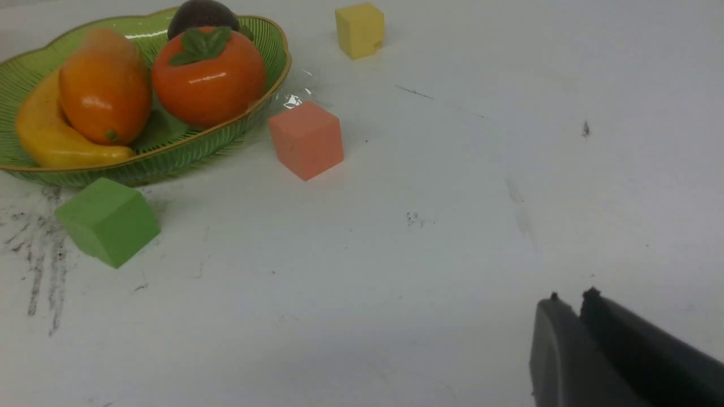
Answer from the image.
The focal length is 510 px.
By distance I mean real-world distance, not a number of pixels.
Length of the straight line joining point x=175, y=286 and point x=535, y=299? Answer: 20.0 cm
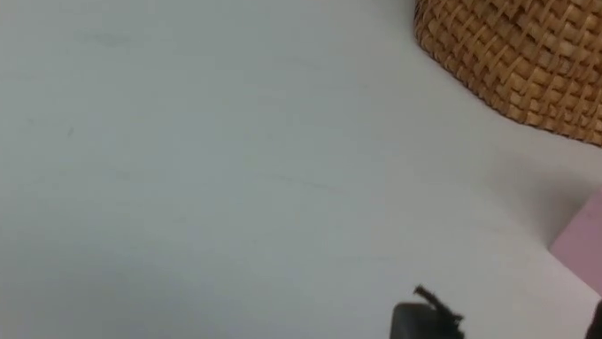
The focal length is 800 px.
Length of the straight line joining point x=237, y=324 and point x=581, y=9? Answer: 19.0 cm
